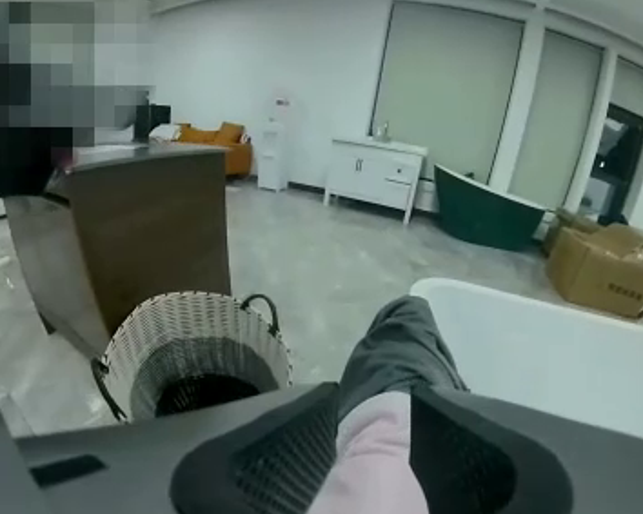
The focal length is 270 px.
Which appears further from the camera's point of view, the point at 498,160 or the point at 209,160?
the point at 498,160

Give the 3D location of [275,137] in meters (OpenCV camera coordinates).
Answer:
(-0.600, -1.471, 3.268)

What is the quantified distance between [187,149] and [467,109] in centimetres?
312.3

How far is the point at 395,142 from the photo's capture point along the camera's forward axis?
9.935ft

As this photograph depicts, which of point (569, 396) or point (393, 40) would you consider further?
point (393, 40)

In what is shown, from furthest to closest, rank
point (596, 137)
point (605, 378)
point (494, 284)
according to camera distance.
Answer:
point (596, 137) > point (494, 284) > point (605, 378)

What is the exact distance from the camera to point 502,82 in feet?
7.69

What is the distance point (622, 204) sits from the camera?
2.15 m

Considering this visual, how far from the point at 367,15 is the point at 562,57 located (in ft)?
7.62

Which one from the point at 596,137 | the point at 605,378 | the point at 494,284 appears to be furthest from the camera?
the point at 596,137

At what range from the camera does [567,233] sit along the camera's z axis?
5.567 ft

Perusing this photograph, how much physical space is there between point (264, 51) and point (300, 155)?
154.2cm

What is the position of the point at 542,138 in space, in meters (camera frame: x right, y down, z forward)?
(2.470, -1.384, 2.362)

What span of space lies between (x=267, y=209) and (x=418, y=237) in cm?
154.0

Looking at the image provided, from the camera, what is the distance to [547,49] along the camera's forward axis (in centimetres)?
195.9

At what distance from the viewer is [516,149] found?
8.062 feet

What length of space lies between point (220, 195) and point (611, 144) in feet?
13.34

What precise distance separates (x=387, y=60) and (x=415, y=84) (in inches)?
17.33

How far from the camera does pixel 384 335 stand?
14.97 inches

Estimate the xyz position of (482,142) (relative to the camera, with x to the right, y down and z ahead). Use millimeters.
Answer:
(1826, -1354, 2692)

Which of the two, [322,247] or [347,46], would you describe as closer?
[322,247]

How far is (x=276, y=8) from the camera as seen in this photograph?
9.677ft

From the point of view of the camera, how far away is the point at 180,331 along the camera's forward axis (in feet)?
2.40
